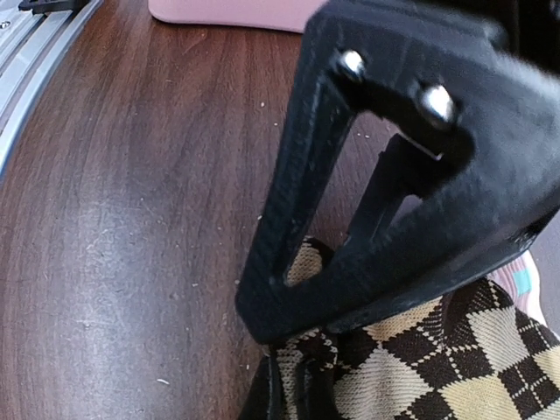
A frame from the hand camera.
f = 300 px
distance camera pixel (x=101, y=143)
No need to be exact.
approx. 0.12 m
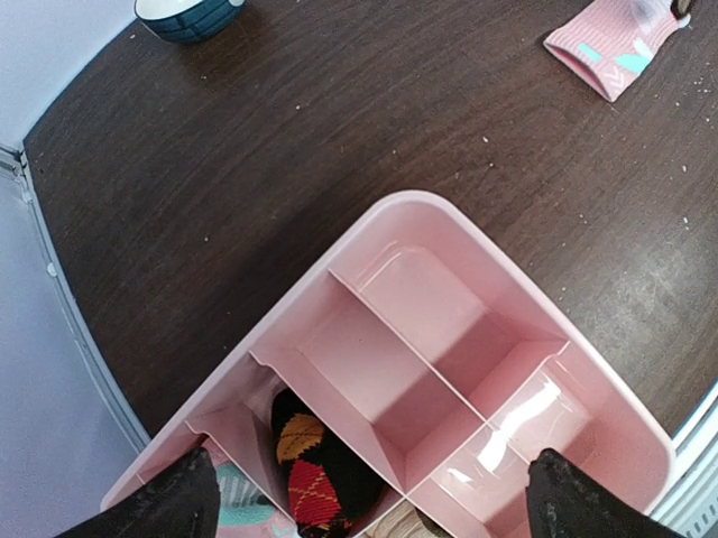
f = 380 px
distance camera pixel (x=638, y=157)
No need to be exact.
approx. 0.25 m
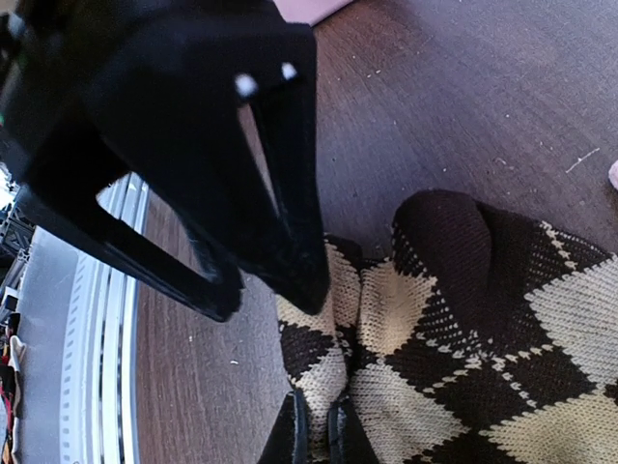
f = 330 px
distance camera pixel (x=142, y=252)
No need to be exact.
approx. 0.08 m
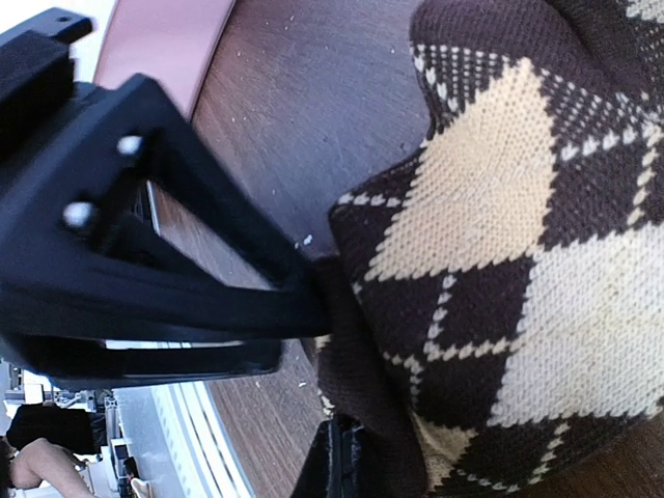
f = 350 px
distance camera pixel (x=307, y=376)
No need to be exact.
approx. 0.12 m
